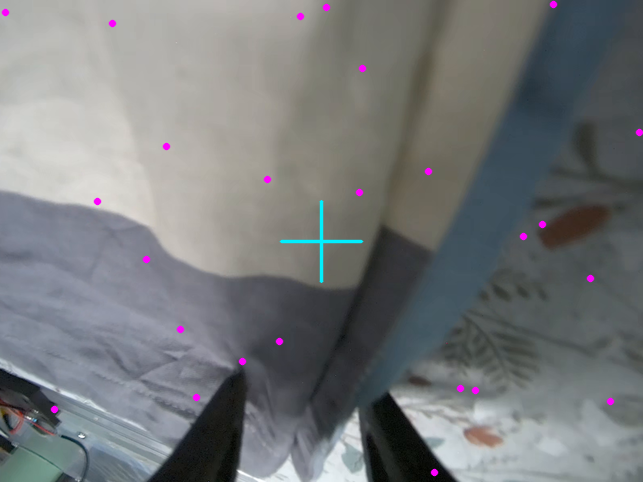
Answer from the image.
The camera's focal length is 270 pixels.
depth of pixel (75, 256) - 7.3 cm
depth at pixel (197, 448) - 6.1 cm
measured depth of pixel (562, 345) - 7.0 cm
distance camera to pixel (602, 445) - 8.4 cm
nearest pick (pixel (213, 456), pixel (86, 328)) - pixel (213, 456)
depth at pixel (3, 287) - 8.7 cm
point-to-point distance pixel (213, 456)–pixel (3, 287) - 9.4 cm
